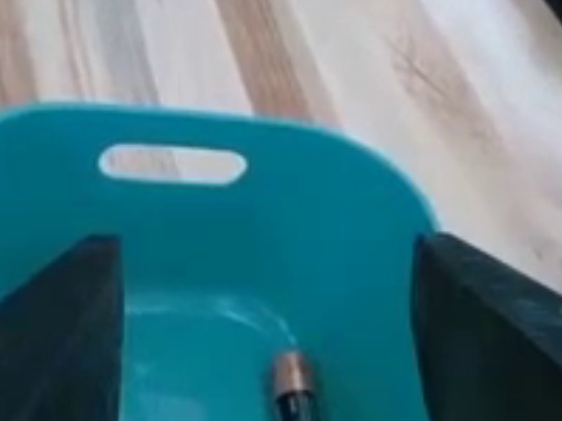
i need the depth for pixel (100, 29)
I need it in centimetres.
41.6 cm.

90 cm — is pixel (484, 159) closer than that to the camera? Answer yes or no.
Yes.

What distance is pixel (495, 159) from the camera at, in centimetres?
45.4 cm.

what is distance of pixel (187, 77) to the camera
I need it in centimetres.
41.5 cm.

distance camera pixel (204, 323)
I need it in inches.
12.8 in.

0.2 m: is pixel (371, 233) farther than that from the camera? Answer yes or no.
Yes.

